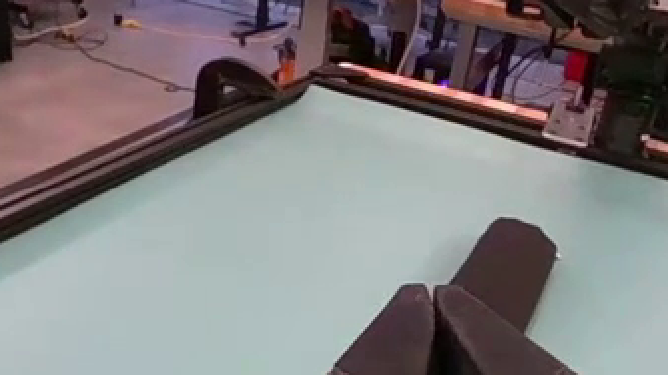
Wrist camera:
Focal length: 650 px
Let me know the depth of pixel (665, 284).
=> 46.7 cm
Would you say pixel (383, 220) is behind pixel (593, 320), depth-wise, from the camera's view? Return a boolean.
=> true
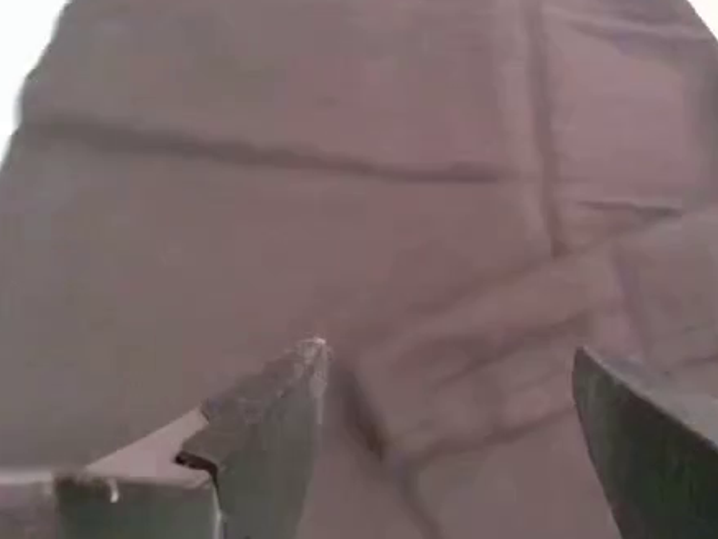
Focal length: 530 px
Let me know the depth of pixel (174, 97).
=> 24.4 cm
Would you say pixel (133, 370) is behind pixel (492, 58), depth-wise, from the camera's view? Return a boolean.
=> false
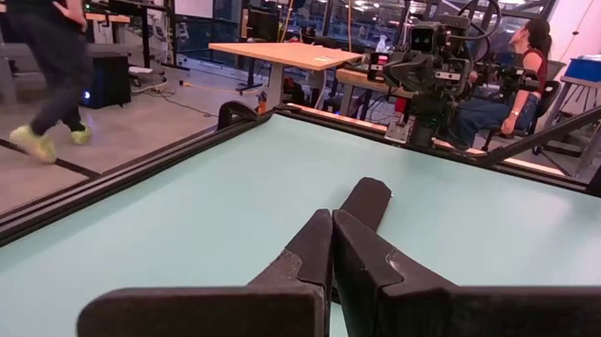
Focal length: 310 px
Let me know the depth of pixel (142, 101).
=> 322.6 cm
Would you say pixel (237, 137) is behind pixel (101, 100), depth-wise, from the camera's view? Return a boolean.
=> false
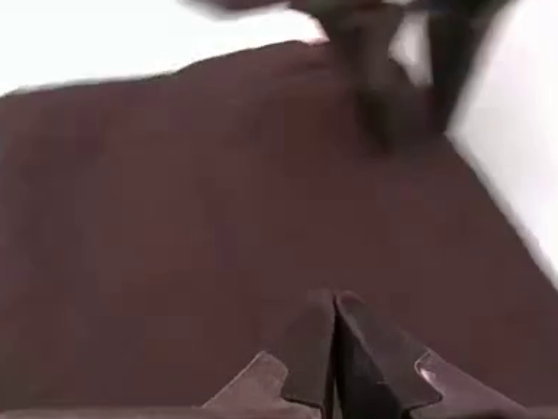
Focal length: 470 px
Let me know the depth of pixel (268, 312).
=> 18.4 cm
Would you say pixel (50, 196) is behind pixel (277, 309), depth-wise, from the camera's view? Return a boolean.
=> true
